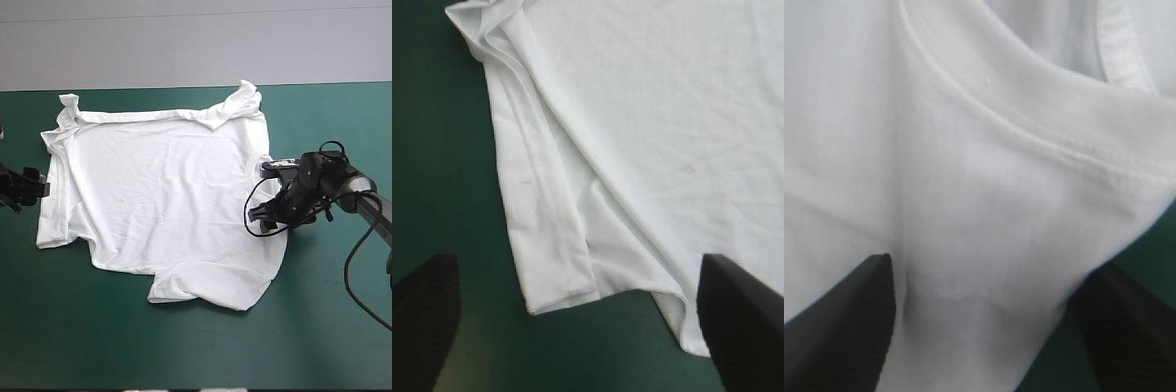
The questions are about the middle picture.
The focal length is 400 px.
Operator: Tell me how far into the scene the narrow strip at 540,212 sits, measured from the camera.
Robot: Around 36.4cm
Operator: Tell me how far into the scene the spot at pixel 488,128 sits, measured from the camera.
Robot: Around 39.1cm
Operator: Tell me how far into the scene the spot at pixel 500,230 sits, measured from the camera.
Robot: Around 36.6cm
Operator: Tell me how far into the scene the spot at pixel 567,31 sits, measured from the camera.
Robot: Around 41.4cm
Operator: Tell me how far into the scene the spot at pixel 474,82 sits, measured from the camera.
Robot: Around 40.4cm
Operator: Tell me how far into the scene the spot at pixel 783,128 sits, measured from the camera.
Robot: Around 37.7cm
